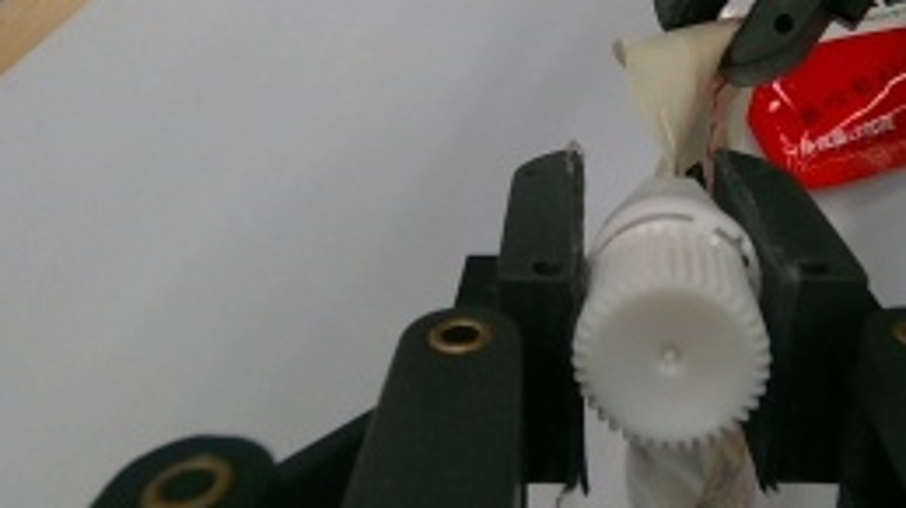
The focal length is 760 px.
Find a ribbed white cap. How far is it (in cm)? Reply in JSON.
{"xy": [673, 359], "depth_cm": 7.8}
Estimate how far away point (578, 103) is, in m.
0.332
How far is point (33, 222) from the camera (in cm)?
32.9
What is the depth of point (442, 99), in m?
0.343
